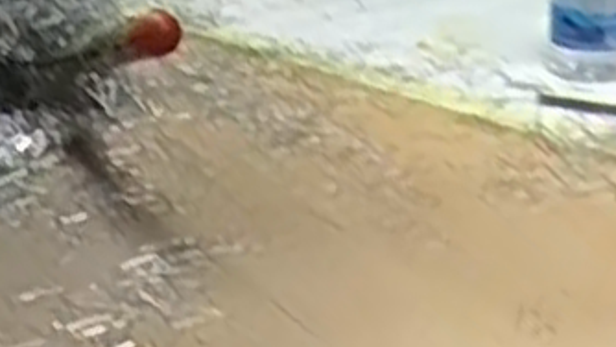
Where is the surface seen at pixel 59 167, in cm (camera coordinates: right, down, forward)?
(-16.7, -0.4, 85.1)

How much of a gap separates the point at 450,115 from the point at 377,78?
10.1 centimetres

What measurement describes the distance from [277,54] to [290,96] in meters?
0.10

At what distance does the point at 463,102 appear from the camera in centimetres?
93.3

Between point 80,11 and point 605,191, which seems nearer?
point 605,191

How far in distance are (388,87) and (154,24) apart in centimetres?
29.9

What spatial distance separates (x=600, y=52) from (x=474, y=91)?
99mm

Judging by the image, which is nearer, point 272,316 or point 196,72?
point 272,316

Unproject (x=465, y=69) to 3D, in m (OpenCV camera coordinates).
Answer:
(0.119, -0.080, 0.988)

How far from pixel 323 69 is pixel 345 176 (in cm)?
19.4

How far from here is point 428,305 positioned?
0.69 m

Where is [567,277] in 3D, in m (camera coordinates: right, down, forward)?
(0.140, 0.056, 0.718)

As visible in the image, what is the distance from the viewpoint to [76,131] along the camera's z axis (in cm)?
90.3

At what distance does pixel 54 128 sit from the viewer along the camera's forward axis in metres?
0.90

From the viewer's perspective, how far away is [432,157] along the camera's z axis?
0.86 metres

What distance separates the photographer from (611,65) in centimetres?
97.1

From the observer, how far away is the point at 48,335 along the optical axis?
26.51 inches

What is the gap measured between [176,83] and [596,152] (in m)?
0.31

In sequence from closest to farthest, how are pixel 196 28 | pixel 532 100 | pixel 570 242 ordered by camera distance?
pixel 570 242, pixel 532 100, pixel 196 28

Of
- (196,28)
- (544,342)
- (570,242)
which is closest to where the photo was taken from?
(544,342)

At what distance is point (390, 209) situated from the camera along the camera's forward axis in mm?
798

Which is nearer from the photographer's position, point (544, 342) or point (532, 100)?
point (544, 342)

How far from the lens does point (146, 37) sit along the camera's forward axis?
28.51 inches
